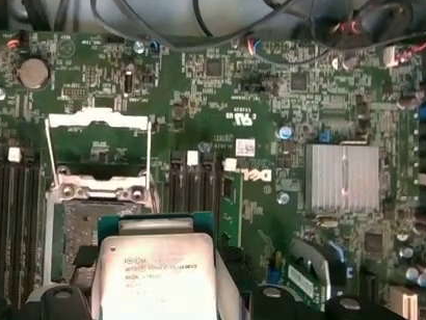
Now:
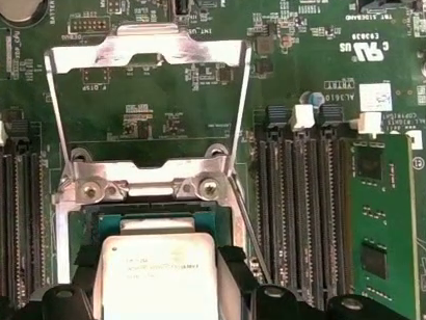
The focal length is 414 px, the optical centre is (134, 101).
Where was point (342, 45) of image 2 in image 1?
[227, 114]
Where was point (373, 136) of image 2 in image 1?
[229, 172]
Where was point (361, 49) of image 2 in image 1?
[238, 117]
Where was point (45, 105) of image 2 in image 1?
[44, 139]
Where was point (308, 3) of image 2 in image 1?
[208, 87]
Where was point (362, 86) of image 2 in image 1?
[237, 140]
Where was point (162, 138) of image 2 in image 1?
[113, 163]
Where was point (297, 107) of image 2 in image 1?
[189, 152]
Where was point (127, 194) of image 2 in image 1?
[89, 195]
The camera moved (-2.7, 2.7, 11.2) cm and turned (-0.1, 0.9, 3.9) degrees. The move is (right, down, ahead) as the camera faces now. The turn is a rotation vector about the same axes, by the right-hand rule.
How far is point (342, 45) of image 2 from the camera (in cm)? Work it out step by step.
Match in image 1: (227, 114)
Lens distortion: small
With the camera's turn undone = (227, 114) rotated by (0.1, -0.9, -3.9) degrees = (221, 107)
Shift in x = 221 - 342 = -121 px
Pixels from centre = 221 - 134 = 87 px
Depth = (focal length * move right - pixels from centre * move ahead) / shift = (414 * (-2.7) - 87 * 11.2) / (-121) = (-1117.8 - 974.4) / (-121) = -2092.2 / (-121) = 17.3 cm
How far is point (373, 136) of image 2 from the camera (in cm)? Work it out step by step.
Match in image 1: (229, 172)
Lens distortion: small
With the camera's turn undone = (229, 172) rotated by (0.1, -0.9, -3.9) degrees = (227, 165)
Shift in x = 227 - 373 = -146 px
Pixels from centre = 227 - 134 = 93 px
Depth = (focal length * move right - pixels from centre * move ahead) / shift = (414 * (-2.7) - 93 * 11.2) / (-146) = (-1117.8 - 1041.6) / (-146) = -2159.4 / (-146) = 14.8 cm
